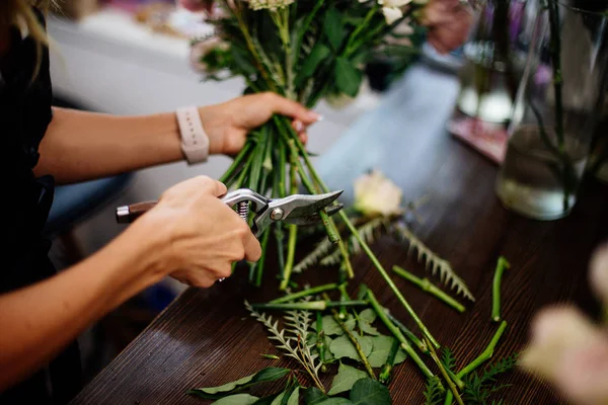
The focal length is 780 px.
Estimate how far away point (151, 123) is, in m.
0.806
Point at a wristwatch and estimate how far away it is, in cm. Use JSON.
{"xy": [193, 135], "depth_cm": 80.4}
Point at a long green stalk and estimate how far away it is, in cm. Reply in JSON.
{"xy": [365, 245], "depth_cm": 71.1}
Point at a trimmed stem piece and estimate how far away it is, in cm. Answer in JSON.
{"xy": [310, 305], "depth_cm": 70.9}
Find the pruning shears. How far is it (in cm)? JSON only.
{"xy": [258, 209], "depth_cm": 67.9}
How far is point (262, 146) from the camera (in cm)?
77.4
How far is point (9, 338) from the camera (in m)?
0.572
